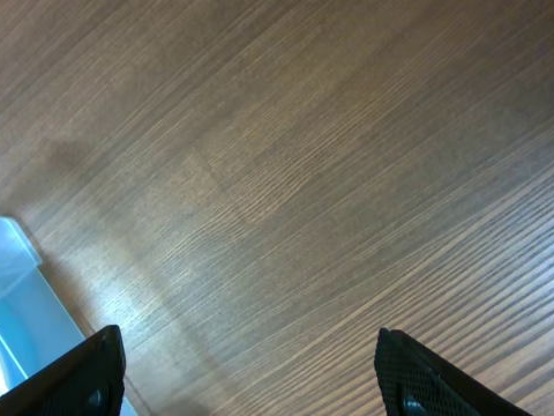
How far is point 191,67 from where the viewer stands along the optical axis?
14.63 inches

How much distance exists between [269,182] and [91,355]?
29.5cm

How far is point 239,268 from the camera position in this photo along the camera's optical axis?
369 mm

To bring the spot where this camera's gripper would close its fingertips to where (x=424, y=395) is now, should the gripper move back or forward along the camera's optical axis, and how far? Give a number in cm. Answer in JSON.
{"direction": "back", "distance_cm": 2.1}

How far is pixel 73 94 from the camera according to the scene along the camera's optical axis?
15.48 inches

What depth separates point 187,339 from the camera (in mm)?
379

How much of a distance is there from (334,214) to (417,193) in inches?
2.99

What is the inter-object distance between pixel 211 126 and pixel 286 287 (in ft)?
0.57

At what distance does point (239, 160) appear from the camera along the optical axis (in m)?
0.37

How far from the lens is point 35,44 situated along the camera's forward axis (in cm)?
39.9

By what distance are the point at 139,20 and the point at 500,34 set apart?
34.2cm

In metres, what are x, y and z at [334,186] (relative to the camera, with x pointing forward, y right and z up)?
(0.353, 0.053, 0.020)

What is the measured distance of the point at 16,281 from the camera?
0.37 meters

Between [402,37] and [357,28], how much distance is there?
0.04 m

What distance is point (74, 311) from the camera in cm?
39.9

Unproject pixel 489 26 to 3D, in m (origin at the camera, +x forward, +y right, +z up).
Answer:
(0.329, 0.184, 0.157)

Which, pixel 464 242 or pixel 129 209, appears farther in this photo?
pixel 129 209

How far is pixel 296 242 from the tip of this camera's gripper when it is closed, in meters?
0.27

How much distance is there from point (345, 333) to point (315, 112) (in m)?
0.21

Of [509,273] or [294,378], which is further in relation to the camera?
[294,378]

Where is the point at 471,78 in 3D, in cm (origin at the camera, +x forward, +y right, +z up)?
(33.2, 16.9, 11.3)

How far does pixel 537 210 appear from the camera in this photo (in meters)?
0.33

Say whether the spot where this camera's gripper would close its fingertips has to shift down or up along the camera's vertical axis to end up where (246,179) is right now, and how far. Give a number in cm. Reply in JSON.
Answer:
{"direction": "up", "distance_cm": 6.2}

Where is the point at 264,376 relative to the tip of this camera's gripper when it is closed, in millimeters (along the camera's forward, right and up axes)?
(273, -8, -131)

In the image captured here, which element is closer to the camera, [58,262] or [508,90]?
[508,90]
